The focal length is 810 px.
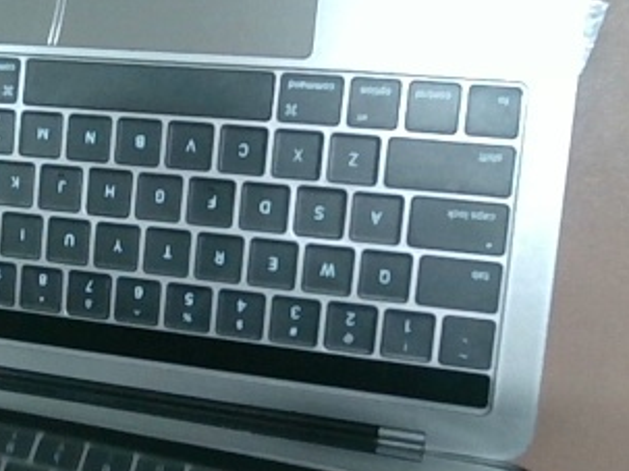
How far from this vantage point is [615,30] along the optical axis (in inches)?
10.27

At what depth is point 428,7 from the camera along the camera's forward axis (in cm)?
26.0

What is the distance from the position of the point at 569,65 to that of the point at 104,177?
0.519 feet

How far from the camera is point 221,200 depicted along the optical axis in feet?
0.895

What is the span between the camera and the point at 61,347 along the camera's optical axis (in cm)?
28.3

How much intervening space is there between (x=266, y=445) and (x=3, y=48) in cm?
16.9

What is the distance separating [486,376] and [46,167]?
6.62 inches

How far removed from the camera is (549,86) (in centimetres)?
25.5

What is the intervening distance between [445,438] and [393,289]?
0.051 meters

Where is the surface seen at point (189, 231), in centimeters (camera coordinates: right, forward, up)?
(-4.3, 27.5, 0.1)

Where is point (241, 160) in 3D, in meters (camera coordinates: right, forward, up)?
(-0.025, 0.271, 0.025)

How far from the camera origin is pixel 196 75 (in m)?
0.273

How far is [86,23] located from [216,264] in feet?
0.316

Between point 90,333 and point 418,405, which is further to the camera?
point 90,333

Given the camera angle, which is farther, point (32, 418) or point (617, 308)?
point (32, 418)

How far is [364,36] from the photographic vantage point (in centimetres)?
26.4

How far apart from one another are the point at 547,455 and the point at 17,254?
19.6 centimetres

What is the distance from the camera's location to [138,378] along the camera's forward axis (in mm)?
278

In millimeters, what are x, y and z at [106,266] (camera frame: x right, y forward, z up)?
(-73, 280, -11)

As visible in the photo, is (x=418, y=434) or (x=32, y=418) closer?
(x=418, y=434)

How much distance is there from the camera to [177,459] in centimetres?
27.3
